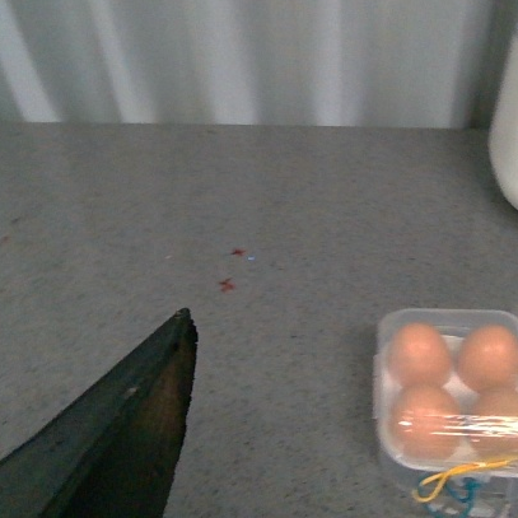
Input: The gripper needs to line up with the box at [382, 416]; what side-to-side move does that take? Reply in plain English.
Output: Seen from the wrist camera, the box at [382, 416] is offset from the fingertips by 3.0 centimeters right.
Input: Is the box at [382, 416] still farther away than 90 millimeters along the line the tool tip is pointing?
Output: yes
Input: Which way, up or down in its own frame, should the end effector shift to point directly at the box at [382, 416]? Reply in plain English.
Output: For pointing at the box at [382, 416], the required vertical shift in the gripper frame is down.
